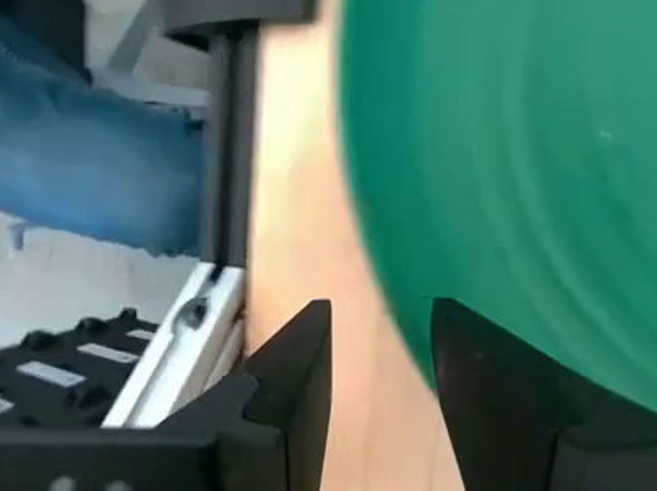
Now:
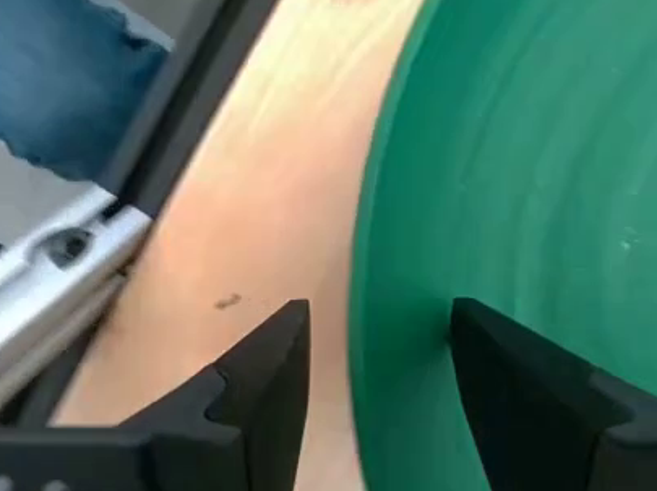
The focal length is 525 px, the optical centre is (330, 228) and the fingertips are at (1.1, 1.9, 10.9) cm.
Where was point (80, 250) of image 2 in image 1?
[203, 312]
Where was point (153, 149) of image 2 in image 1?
[225, 214]
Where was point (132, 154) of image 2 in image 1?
[211, 225]
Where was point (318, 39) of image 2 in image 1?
[296, 81]
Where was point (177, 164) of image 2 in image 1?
[242, 219]
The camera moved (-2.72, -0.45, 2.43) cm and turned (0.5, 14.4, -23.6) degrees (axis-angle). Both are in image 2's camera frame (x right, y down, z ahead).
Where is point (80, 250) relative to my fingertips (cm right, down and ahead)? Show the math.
Match in image 1: (203, 312)
Lens distortion: small
Corrected for the turn = (203, 312) rotated by (-0.5, -14.4, 23.6) degrees = (27, 233)
Disparity in x = 27 - 80 = -53 px
Pixels from centre = 27 - 330 = -303 px
Depth = (focal length × move right - pixels from centre × move ahead) / disparity = (525 × (-2.72) - (-303) × 2.43) / (-53) = (-1428 - (-736.29)) / (-53) = -691.71 / (-53) = 13.1 cm
Right of the camera = (x - centre x) × depth / focal length = (80 - 330) × 13.1 / 525 = -6.2 cm
Down from the camera = (y - centre y) × depth / focal length = (250 - 228) × 13.1 / 525 = 0.5 cm
From the fingertips = (right, down, depth) - fingertips = (-6.2, 0.5, 13.1) - (1.1, 1.9, 10.9) = (-7.3, -1.4, 2.2) cm
If I closed now, would that point be between the fingertips? no
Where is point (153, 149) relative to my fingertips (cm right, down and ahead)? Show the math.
Match in image 1: (225, 214)
Lens distortion: small
Corrected for the turn = (225, 214) rotated by (-0.5, -14.4, 23.6) degrees = (97, 145)
Disparity in x = 97 - 153 = -56 px
Pixels from centre = 97 - 330 = -233 px
Depth = (focal length × move right - pixels from centre × move ahead) / disparity = (525 × (-2.72) - (-233) × 2.43) / (-56) = (-1428 - (-566.19)) / (-56) = -861.81 / (-56) = 15.4 cm
Right of the camera = (x - centre x) × depth / focal length = (153 - 330) × 15.4 / 525 = -5.2 cm
Down from the camera = (y - centre y) × depth / focal length = (149 - 228) × 15.4 / 525 = -2.3 cm
From the fingertips = (right, down, depth) - fingertips = (-5.2, -2.3, 15.4) - (1.1, 1.9, 10.9) = (-6.3, -4.2, 4.5) cm
If I closed now, would that point be between the fingertips? no
